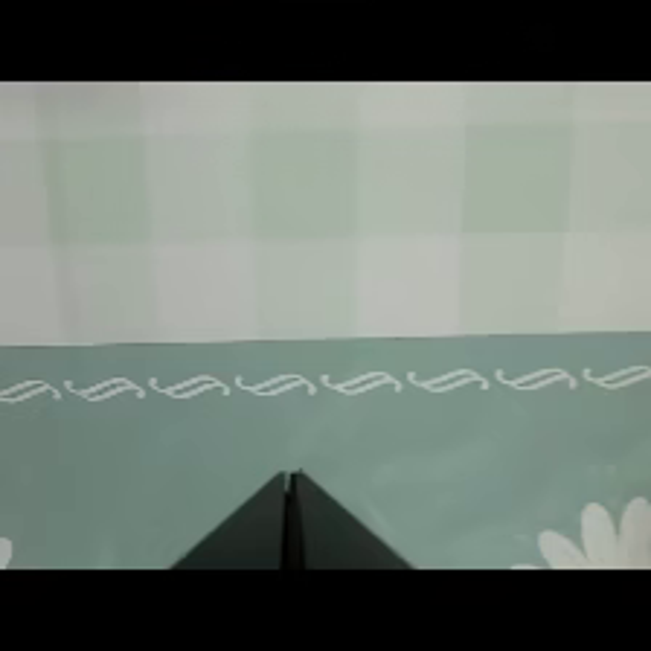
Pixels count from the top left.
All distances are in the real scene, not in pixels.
Q: Measure the straight-line distance from the spot at pixel (356,486) to the spot at pixel (161,138). Round it.
A: 17 cm
Q: Between the spot at pixel (434,417) and the spot at pixel (466,289), what's the distance? Round it.
A: 6 cm
Q: Report the depth value at the spot at pixel (161,138). Round it.
A: 26 cm
Q: distance the spot at pixel (45,422) and the spot at pixel (492,216)
Round it.
A: 21 cm
Q: Camera distance of the spot at pixel (143,486)? Round it.
A: 30 cm
Q: What's the distance to the spot at pixel (466,289) from the camera position? Round it.
A: 28 cm
